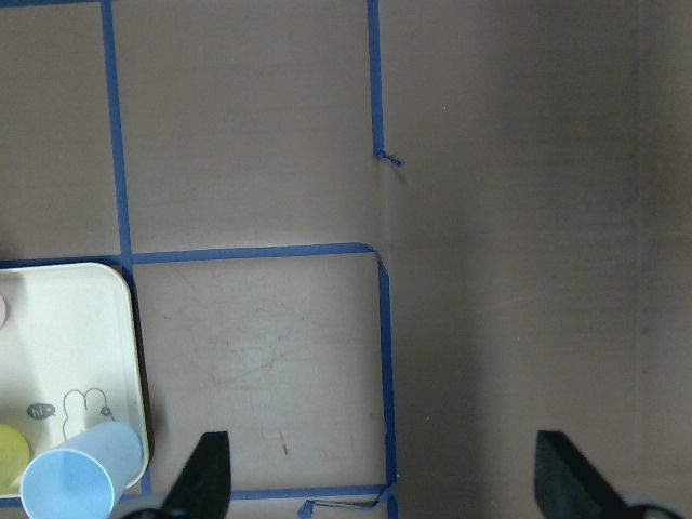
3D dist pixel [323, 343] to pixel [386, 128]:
211 millimeters
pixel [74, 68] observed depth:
459 millimeters
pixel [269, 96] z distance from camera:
461 millimeters
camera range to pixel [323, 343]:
480 millimeters
